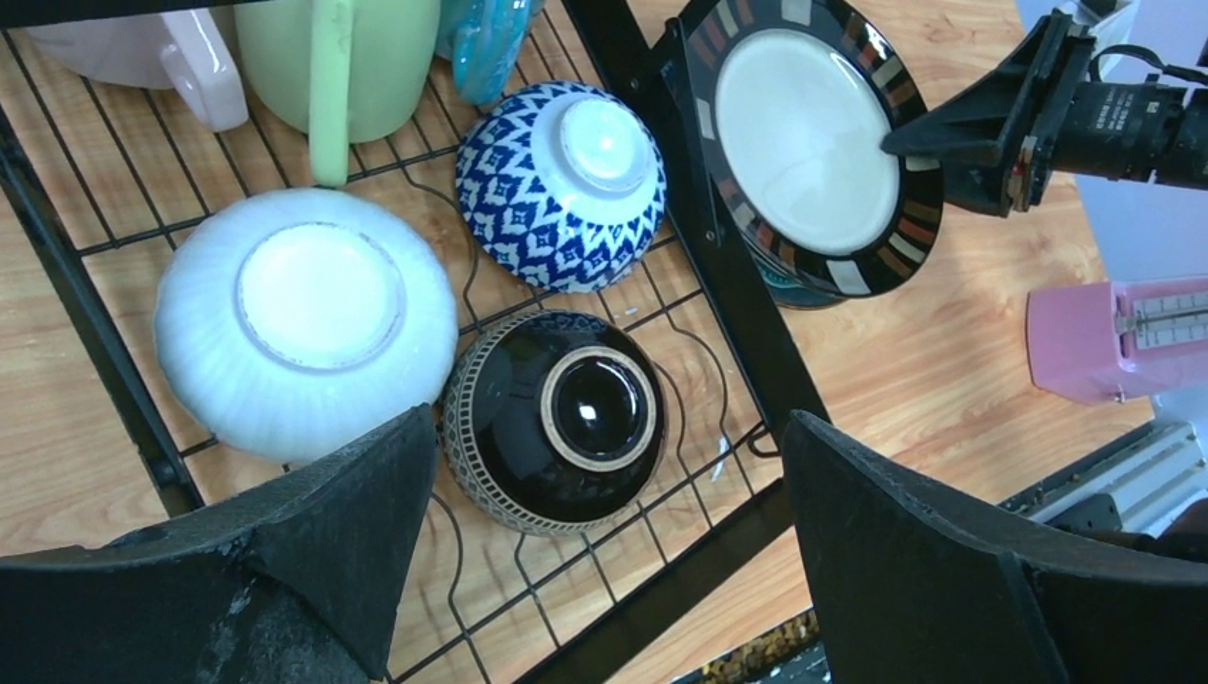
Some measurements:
Q1. Any idea how wide the blue-patterned bowl @ [560, 160] is? Round it.
A1. 10 centimetres

Q2. Before I pick it up, is the dark bowl @ [556, 413] wider than 16 centimetres?
A2. No

Q3. Is the green mug @ [338, 79] or the blue-patterned bowl @ [560, 160] the nearer one?
A3. The green mug

Q4. Depth to the dark bowl @ [556, 413], please. Round it.
A4. 25 centimetres

